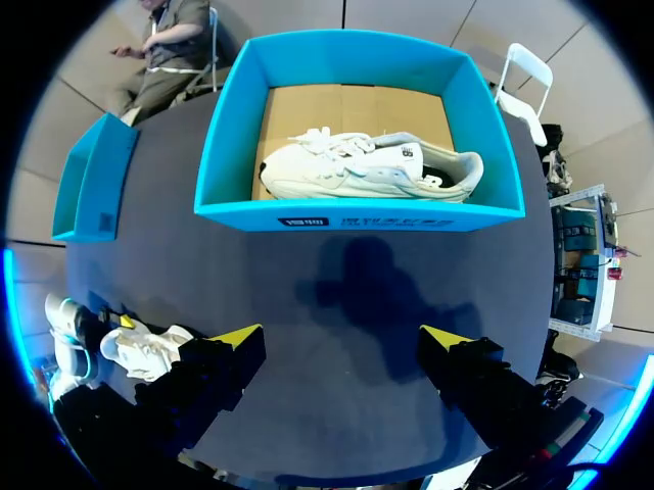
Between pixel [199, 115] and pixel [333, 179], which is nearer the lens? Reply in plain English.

Of the two, pixel [333, 179] and pixel [199, 115], the one nearest the camera is pixel [333, 179].

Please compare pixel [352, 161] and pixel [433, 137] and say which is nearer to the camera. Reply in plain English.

Looking at pixel [352, 161] and pixel [433, 137], the camera sits closer to pixel [352, 161].

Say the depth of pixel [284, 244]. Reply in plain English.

The depth at pixel [284, 244] is 12.5 inches.

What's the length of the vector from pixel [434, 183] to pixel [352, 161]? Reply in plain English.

A string stretched from pixel [434, 183] to pixel [352, 161] would measure 5.5 inches.

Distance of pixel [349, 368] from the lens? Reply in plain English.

Pixel [349, 368] lies at roughly 12.2 inches from the camera.

